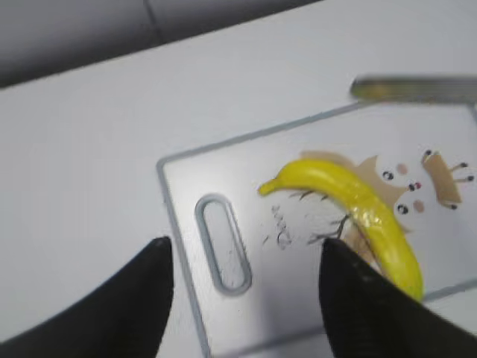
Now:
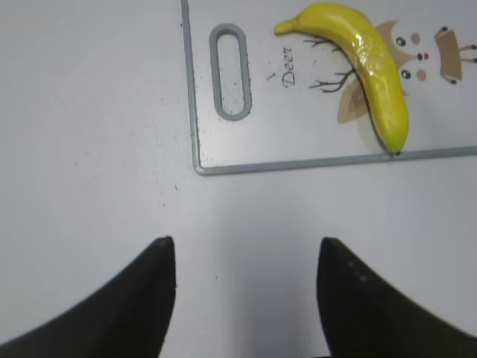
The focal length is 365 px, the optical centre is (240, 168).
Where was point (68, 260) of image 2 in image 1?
out of view
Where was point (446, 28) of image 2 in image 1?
[430, 151]
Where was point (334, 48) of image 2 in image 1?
[322, 197]
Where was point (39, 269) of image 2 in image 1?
out of view
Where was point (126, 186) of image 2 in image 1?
out of view
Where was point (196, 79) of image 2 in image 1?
[189, 258]
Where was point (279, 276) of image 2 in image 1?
out of view
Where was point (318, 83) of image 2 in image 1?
[315, 236]
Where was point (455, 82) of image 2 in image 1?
[455, 206]
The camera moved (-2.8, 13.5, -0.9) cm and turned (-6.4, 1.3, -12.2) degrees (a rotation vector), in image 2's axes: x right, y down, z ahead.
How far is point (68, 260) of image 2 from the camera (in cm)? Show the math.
In image 1: out of view, so can't triangulate
Depth ~ 38.0 cm
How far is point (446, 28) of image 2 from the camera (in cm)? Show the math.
In image 1: (430, 151)
Lens distortion: small
With the camera's turn undone = (430, 151) rotated by (6.4, -1.3, 12.2) degrees = (424, 150)
Shift in y = 150 - 28 = 122 px
Pixels from centre = 150 - 168 = -18 px
Depth = (focal length * move down - pixels from centre * move ahead) / shift = (365 * 13.5 - (-18) * (-0.9)) / 122 = (4927.5 - 16.2) / 122 = 4911.3 / 122 = 40.3 cm
